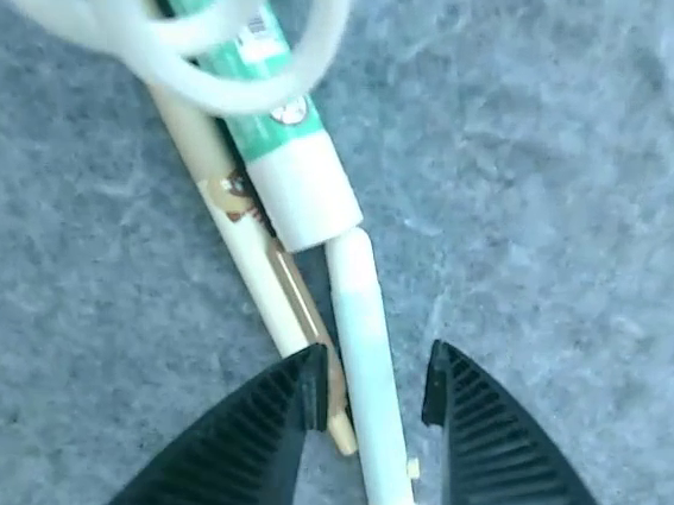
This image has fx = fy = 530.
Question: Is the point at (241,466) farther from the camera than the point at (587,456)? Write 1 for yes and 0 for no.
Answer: 0

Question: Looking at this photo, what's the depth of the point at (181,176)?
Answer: ~135 mm

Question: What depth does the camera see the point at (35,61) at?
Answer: ~134 mm

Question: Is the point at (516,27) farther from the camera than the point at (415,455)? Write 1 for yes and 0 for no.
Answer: 0

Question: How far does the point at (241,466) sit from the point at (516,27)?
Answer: ~108 mm

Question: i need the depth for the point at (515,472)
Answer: ~85 mm

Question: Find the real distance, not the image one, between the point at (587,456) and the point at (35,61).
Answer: ~172 mm

